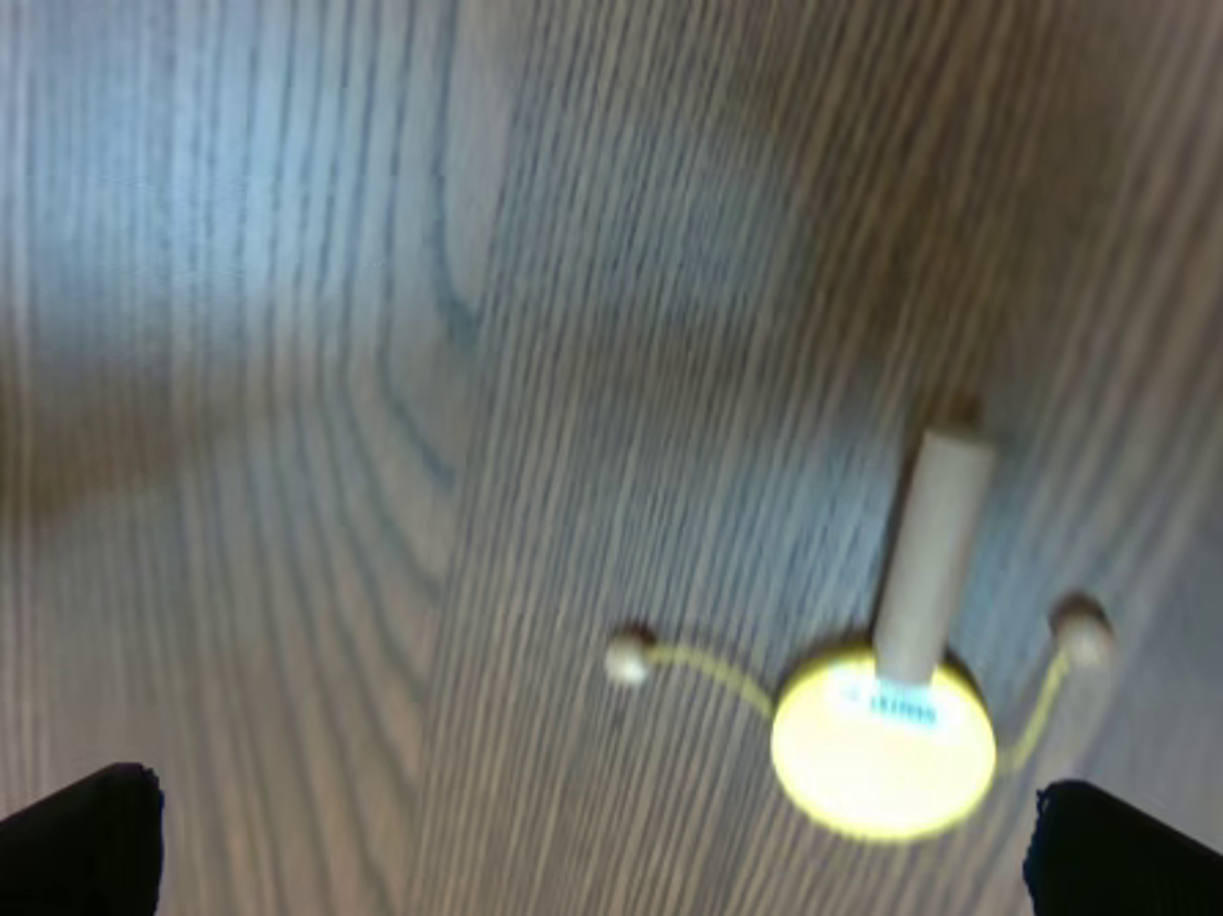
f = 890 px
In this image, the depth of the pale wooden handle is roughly 7 inches.
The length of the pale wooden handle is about 2 inches.
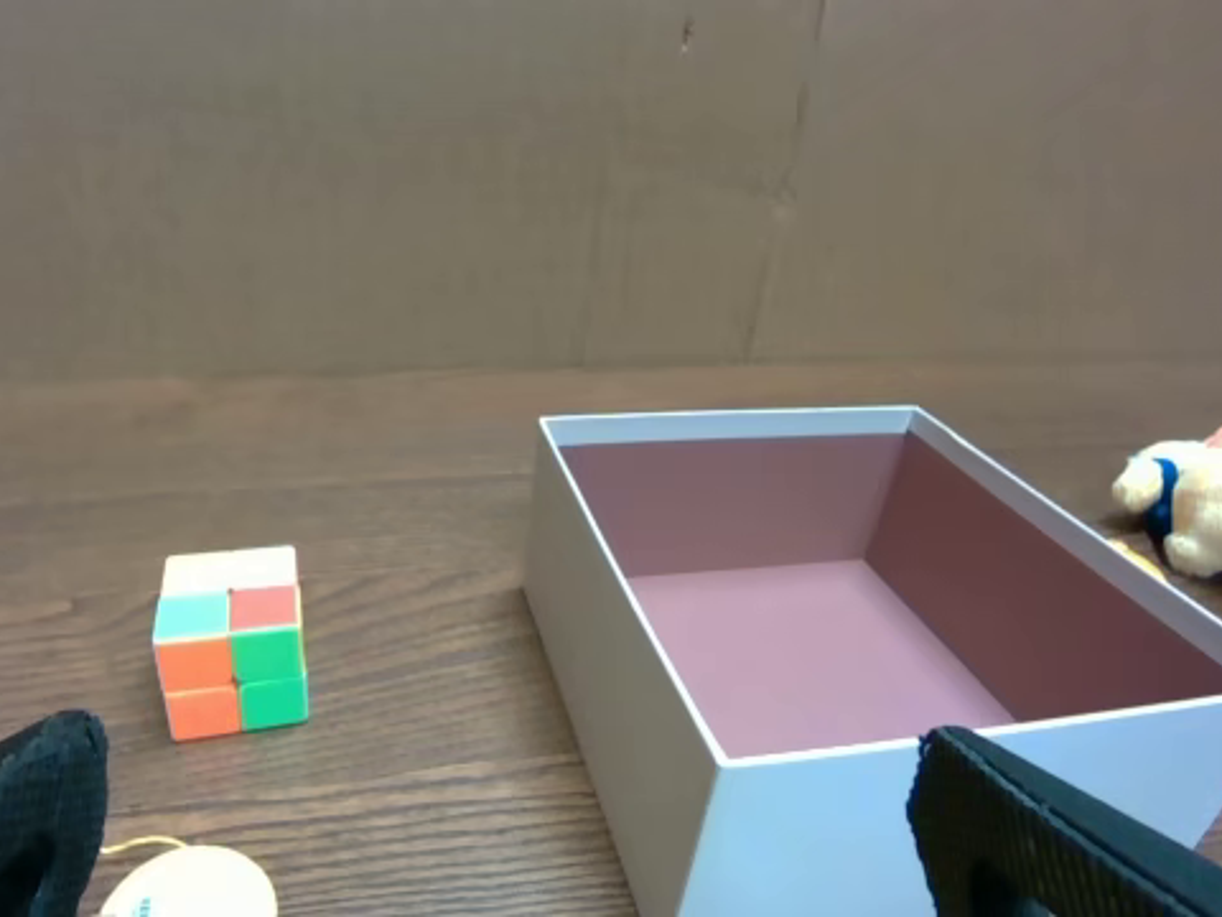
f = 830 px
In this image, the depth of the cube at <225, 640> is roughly 11 inches.
